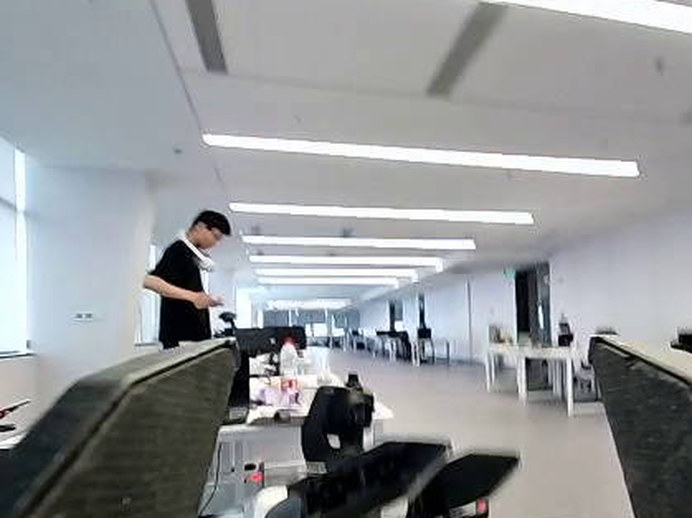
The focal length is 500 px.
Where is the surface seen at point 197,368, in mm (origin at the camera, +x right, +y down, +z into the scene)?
(-25, 19, 87)

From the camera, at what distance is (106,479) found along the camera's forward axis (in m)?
0.069

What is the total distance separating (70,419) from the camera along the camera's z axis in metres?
0.069

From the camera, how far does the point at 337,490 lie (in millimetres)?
303

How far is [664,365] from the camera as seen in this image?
69mm

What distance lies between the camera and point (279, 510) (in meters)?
0.306

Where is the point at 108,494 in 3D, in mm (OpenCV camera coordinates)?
(-33, 33, 70)

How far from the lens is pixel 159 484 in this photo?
7.7cm

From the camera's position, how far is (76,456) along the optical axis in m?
0.067

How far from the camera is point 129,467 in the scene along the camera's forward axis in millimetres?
72

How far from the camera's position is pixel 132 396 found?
0.072m

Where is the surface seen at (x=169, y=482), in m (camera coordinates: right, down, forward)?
(-0.028, 0.036, 0.080)
